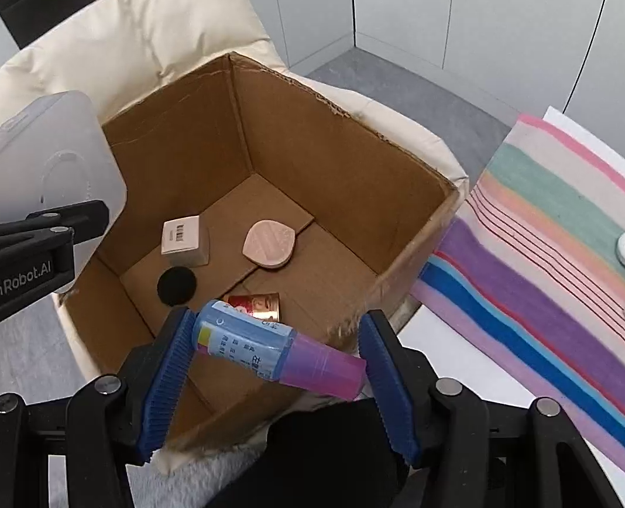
Operator: Which sits closer to the camera, the case at pixel [37, 170] or the striped cloth at pixel [565, 287], in this frame?
[A] the case [B] the striped cloth
Robot: A
Operator: Depth to the box at pixel [330, 181], please.
[A] 20.8 cm [B] 74.4 cm [C] 11.0 cm [D] 39.3 cm
Robot: D
Operator: What's nearer the camera in this picture, the pink compact at pixel [268, 242] or the pink cap at pixel [323, 366]?
[A] the pink compact [B] the pink cap
Robot: B
Operator: Looking at this photo, what's the depth of the small beige carton at pixel [186, 241]?
[A] 85.7 cm [B] 43.3 cm [C] 169.7 cm [D] 21.9 cm
Robot: B
Operator: How far back from the lens is the black disc at pixel [175, 287]?
[A] 21.8 cm [B] 44.4 cm
Robot: B
Operator: Does the camera see the spot at pixel [160, 277] at a greater distance than the red-and-gold tin at pixel [257, 306]?
[A] Yes [B] No
Robot: A
Operator: Does the camera see the spot at pixel [577, 242] from a shorter distance than the spot at pixel [504, 96]?
[A] No [B] Yes
Robot: B
